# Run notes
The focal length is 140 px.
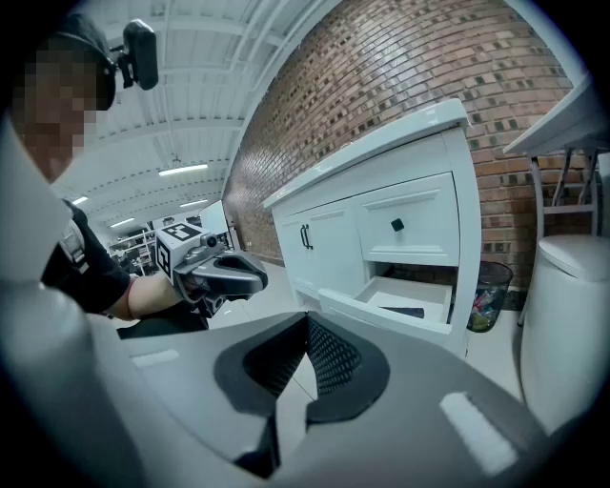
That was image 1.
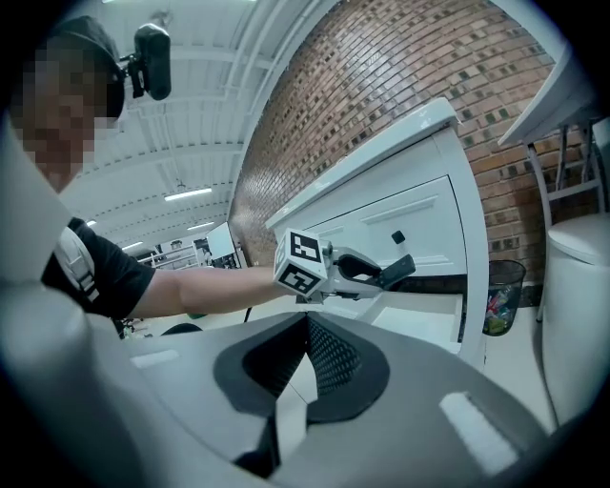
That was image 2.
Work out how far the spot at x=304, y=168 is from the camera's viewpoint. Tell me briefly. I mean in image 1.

Maybe 1.28 m.

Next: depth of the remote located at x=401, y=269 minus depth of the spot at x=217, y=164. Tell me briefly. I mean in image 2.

Around -2.66 m, I think.

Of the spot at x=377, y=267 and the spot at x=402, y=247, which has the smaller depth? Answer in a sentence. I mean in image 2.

The spot at x=377, y=267 sits closer.

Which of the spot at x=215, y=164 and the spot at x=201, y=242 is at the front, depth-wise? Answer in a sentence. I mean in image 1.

That would be the spot at x=201, y=242.

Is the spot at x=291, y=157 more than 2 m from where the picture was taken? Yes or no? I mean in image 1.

No

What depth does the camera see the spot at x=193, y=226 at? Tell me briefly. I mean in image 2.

4.52 m or so.

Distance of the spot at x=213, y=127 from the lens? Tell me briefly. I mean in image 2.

Roughly 1.92 m.

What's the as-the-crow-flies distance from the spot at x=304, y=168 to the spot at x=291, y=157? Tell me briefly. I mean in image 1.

Approximately 0.27 m.

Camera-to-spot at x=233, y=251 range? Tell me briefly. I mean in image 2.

3.71 m or so.

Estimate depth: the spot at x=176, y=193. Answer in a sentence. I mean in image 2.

The depth is 3.13 m.

